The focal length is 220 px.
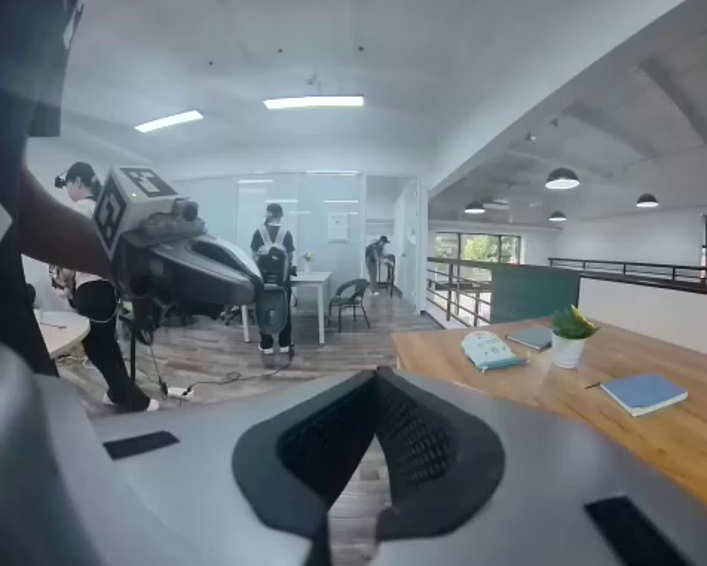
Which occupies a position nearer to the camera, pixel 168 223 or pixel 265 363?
pixel 168 223

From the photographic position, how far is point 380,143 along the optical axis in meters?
3.164

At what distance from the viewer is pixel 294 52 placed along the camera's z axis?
6.007ft

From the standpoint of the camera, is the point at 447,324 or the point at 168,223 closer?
the point at 168,223

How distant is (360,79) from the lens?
7.468 ft

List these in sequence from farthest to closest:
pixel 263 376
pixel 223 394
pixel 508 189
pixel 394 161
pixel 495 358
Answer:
pixel 508 189
pixel 394 161
pixel 263 376
pixel 223 394
pixel 495 358

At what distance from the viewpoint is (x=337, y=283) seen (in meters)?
3.560

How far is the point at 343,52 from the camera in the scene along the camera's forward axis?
6.123 ft

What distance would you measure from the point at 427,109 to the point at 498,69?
1722 millimetres

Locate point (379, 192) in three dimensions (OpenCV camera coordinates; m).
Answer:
(0.447, -1.611, 3.775)

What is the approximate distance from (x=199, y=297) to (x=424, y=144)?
390.9 centimetres

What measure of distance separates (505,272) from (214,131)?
4.630m

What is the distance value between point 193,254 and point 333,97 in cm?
277.6

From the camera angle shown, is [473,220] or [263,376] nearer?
[263,376]

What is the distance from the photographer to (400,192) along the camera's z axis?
3819 mm

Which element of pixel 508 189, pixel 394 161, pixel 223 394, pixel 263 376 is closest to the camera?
pixel 223 394

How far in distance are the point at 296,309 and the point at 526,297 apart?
313.9cm

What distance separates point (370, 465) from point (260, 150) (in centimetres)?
413.4

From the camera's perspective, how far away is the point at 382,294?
4.876 m

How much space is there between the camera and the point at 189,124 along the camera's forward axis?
280.7cm

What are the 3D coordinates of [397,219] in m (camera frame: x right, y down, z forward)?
(0.809, -1.186, 4.011)

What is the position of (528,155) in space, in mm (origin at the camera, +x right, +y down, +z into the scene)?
(3211, -2318, 3029)

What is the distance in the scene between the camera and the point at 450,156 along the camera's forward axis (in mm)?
2475
